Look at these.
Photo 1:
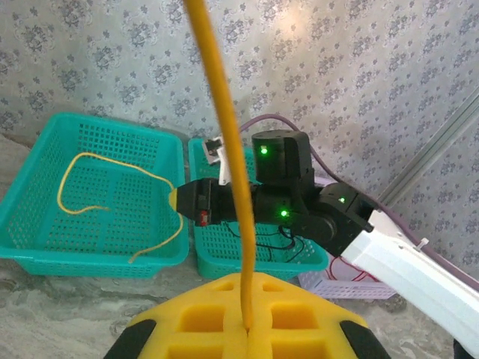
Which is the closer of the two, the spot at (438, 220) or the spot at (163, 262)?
the spot at (163, 262)
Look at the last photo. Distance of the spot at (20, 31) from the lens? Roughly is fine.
approx. 52 cm
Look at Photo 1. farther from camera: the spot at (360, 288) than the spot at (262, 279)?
yes
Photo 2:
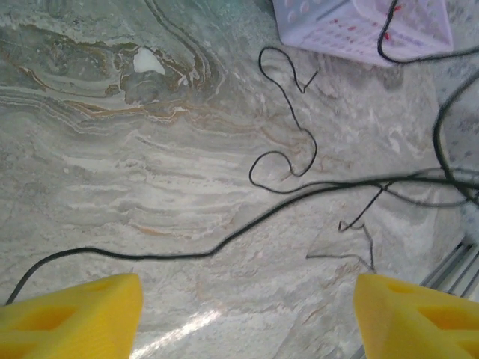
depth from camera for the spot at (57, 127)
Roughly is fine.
approx. 16 cm
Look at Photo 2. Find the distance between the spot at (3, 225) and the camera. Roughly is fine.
approx. 14 cm
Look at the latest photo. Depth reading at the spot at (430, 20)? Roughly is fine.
approx. 38 cm
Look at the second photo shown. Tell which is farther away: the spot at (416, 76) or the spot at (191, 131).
the spot at (416, 76)
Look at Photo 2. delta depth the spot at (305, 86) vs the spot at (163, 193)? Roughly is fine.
approx. 11 cm
